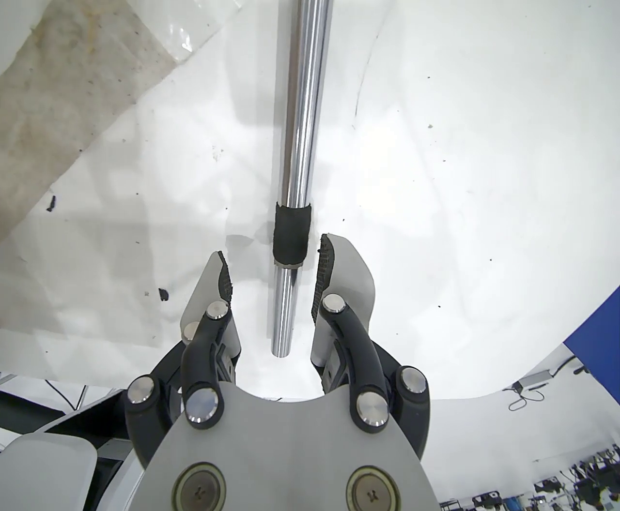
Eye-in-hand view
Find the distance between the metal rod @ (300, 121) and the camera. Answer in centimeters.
9.7
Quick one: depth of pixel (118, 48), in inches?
3.4
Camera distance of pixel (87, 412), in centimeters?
47.7
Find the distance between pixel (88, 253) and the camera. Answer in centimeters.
13.8
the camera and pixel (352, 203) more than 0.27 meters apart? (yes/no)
No.
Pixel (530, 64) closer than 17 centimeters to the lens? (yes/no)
Yes.
